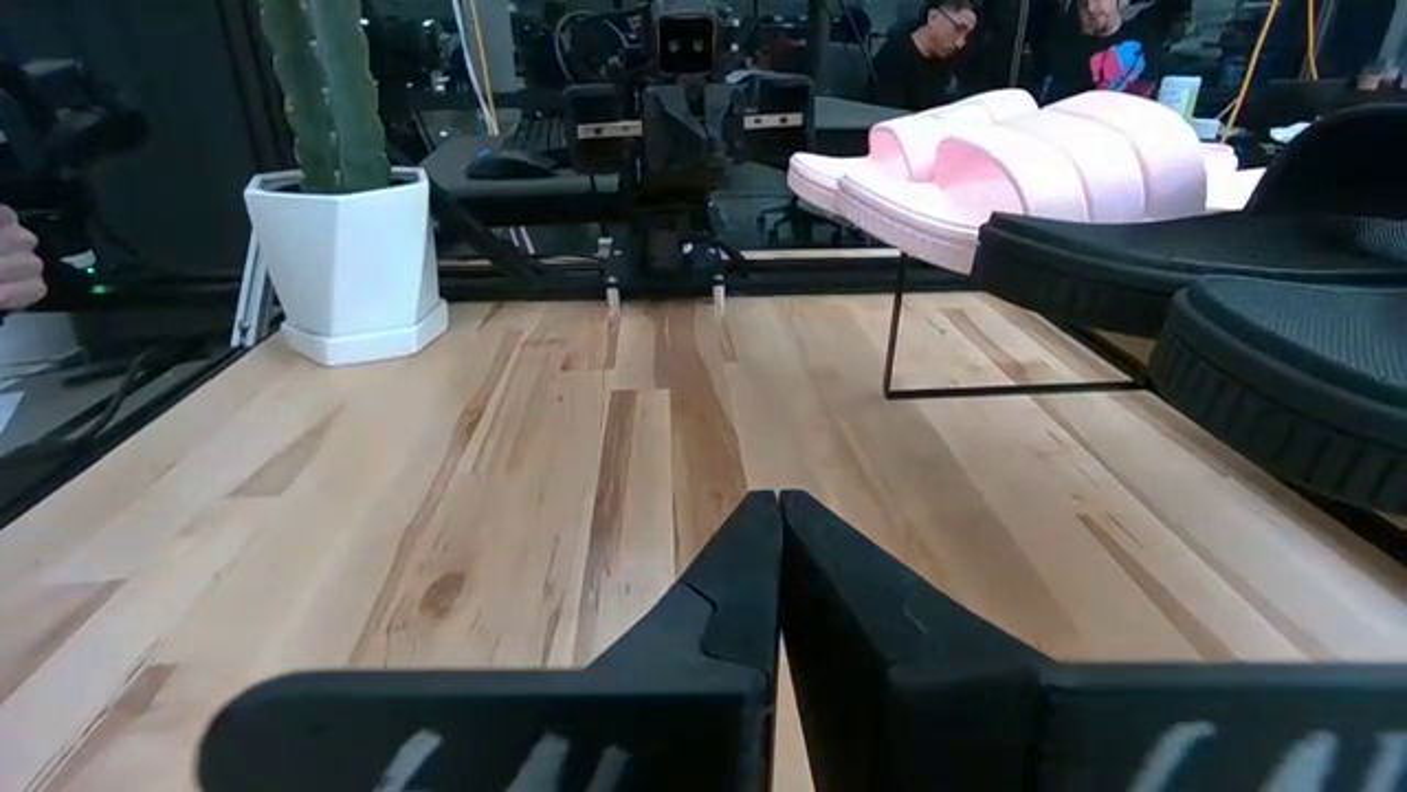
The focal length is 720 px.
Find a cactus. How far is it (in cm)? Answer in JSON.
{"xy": [295, 34], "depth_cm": 50.9}
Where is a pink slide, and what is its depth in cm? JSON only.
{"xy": [906, 139], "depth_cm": 28.7}
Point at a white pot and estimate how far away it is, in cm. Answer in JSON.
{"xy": [344, 243], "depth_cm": 53.4}
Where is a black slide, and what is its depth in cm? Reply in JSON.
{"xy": [1091, 273], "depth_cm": 21.0}
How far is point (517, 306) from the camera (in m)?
0.713
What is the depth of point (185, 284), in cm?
73.0
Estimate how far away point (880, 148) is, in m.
0.295
